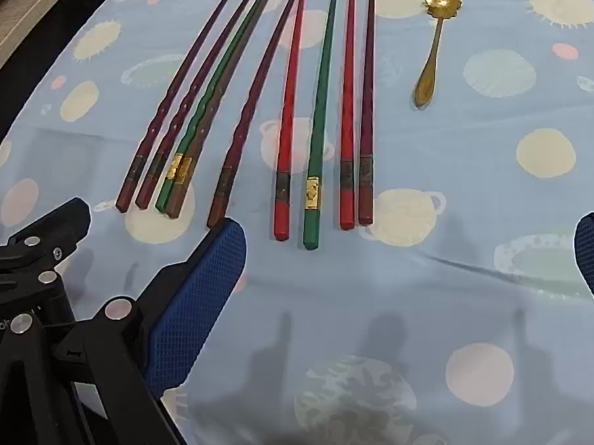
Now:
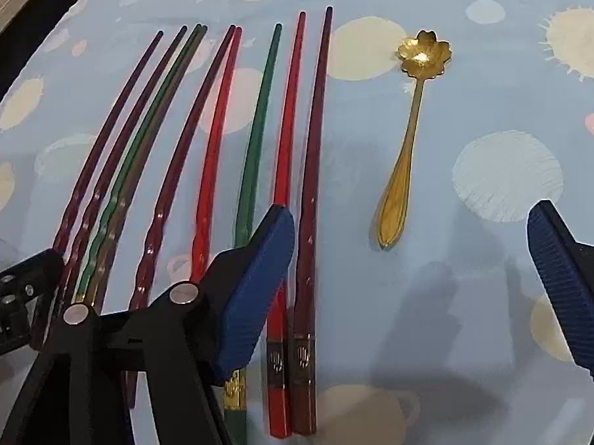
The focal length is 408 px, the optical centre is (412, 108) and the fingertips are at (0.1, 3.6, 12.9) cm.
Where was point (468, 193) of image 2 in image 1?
[474, 82]
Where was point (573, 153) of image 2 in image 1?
[544, 64]
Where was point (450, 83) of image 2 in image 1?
[461, 22]
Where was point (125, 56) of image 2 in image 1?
[202, 3]
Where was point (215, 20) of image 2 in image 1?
out of view
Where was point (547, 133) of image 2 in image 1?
[526, 52]
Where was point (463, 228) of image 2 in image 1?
[470, 99]
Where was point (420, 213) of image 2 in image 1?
[442, 90]
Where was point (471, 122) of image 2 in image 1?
[475, 43]
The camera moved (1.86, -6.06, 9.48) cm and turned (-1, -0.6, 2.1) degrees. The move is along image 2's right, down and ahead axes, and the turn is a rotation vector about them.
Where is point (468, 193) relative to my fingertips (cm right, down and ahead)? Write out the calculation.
Same point in image 1: (474, 82)
Lens distortion: small
Corrected for the turn = (474, 82) rotated by (1, 0.6, -2.1) degrees = (477, 72)
Disparity in y = 72 - 193 = -121 px
Pixels from centre = 72 - 108 = -36 px
Depth = (focal length * move down - pixels from centre * move ahead) / disparity = (408 * (-6.06) - (-36) * 9.48) / (-121) = (-2472.48 - (-341.28)) / (-121) = -2131.2 / (-121) = 17.6 cm
Right of the camera ≈ 2.5 cm
Down from the camera ≈ 3.8 cm
Offset = (right, down, depth) - fingertips = (2.5, 3.8, 17.6) - (0.1, 3.6, 12.9) = (2.4, 0.2, 4.7) cm
Would closing now pinch that exact spot? no
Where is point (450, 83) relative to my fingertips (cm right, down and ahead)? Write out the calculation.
Same point in image 1: (461, 22)
Lens distortion: small
Corrected for the turn = (461, 22) rotated by (1, 0.6, -2.1) degrees = (462, 13)
Disparity in y = 13 - 83 = -70 px
Pixels from centre = 13 - 108 = -95 px
Depth = (focal length * move down - pixels from centre * move ahead) / disparity = (408 * (-6.06) - (-95) * 9.48) / (-70) = (-2472.48 - (-900.6)) / (-70) = -1571.88 / (-70) = 22.5 cm
Right of the camera = (x - centre x) * depth / focal length = (450 - 412) * 22.5 / 408 = 2.1 cm
Down from the camera = (y - centre y) * depth / focal length = (83 - 108) * 22.5 / 408 = -1.4 cm
Offset = (right, down, depth) - fingertips = (2.1, -1.4, 22.5) - (0.1, 3.6, 12.9) = (2.0, -5.0, 9.6) cm
Would closing now pinch that exact spot? no
